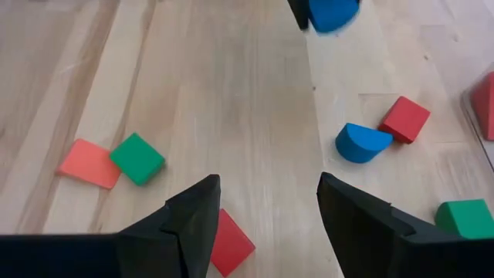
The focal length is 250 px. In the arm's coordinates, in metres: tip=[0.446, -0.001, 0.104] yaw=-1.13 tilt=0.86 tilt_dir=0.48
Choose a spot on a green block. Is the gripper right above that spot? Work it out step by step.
Green block: pixel (137, 157)
Where the gripper would land: (267, 227)
Error right in the picture ≈ -0.107 m
Error up in the picture ≈ 0.050 m
Picture right, in the arm's axes = (cos(yaw), sin(yaw)) = (cos(-1.13), sin(-1.13)) = (0.427, -0.904)
Picture up, in the arm's axes = (-sin(yaw), cos(yaw)) = (0.904, 0.427)
Move = error right · picture right + error up · picture up = -0.107 · (0.427, -0.904) + 0.050 · (0.904, 0.427) = (0.000, 0.118) m
Target = tip + move = (0.446, -0.001) + (0.000, 0.118) = (0.446, 0.117) m
Distance to move = √(0.000² + 0.118²) = 0.118 m
Lined up (within 0.02 m)? 0.118 ≥ 0.02, so no
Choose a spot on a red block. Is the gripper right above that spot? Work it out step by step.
Red block: pixel (228, 243)
Where the gripper would land: (267, 227)
Error right in the picture ≈ -0.029 m
Error up in the picture ≈ -0.014 m
Picture right, in the arm's axes = (cos(yaw), sin(yaw)) = (cos(-1.13), sin(-1.13)) = (0.427, -0.904)
Picture up, in the arm's axes = (-sin(yaw), cos(yaw)) = (0.904, 0.427)
Move = error right · picture right + error up · picture up = -0.029 · (0.427, -0.904) + (-0.014) · (0.904, 0.427) = (-0.025, 0.020) m
Target = tip + move = (0.446, -0.001) + (-0.025, 0.020) = (0.421, 0.019) m
Distance to move = √((-0.025)² + 0.020²) = 0.032 m
Lined up (within 0.02 m)? 0.032 ≥ 0.02, so no
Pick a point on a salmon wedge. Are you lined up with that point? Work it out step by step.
Salmon wedge: pixel (89, 163)
Where the gripper would land: (267, 227)
Error right in the picture ≈ -0.146 m
Error up in the picture ≈ 0.046 m
Picture right, in the arm's axes = (cos(yaw), sin(yaw)) = (cos(-1.13), sin(-1.13)) = (0.427, -0.904)
Picture up, in the arm's axes = (-sin(yaw), cos(yaw)) = (0.904, 0.427)
Move = error right · picture right + error up · picture up = -0.146 · (0.427, -0.904) + 0.046 · (0.904, 0.427) = (-0.021, 0.152) m
Target = tip + move = (0.446, -0.001) + (-0.021, 0.152) = (0.425, 0.151) m
Distance to move = √((-0.021)² + 0.152²) = 0.153 m
Lined up (within 0.02 m)? 0.153 ≥ 0.02, so no
